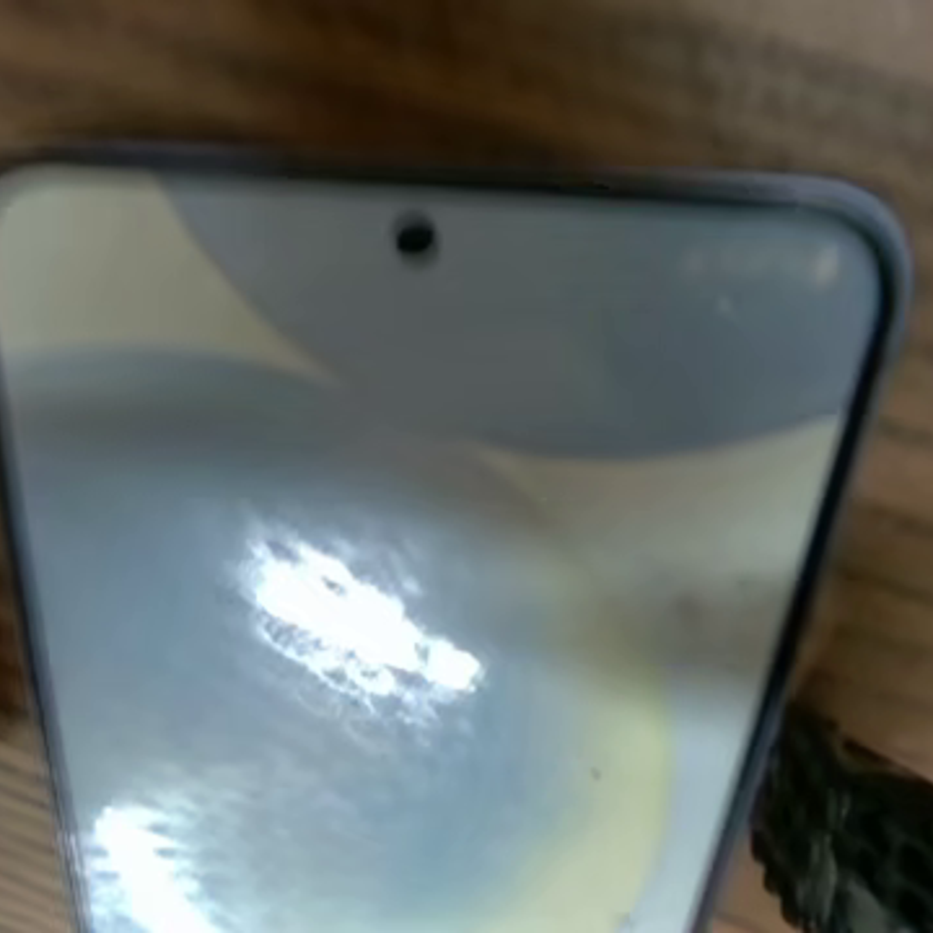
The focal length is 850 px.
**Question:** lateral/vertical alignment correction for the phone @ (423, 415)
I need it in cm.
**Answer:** 0 centimetres to the right, 4 centimetres up

